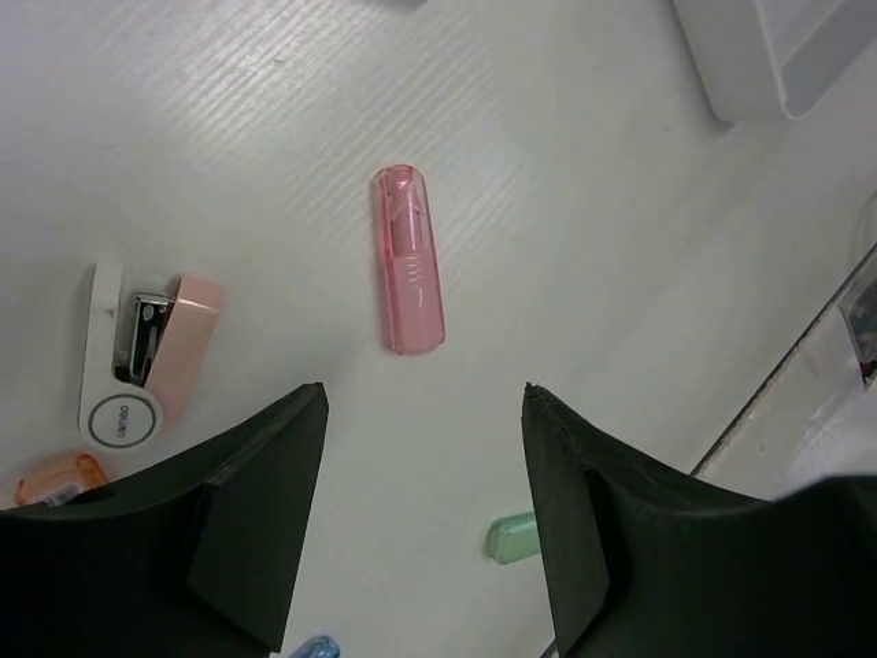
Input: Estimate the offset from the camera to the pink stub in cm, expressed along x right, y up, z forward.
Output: (-1.5, 3.1, 23.6)
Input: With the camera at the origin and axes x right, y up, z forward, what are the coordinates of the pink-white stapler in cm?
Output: (-10.9, -1.1, 19.0)
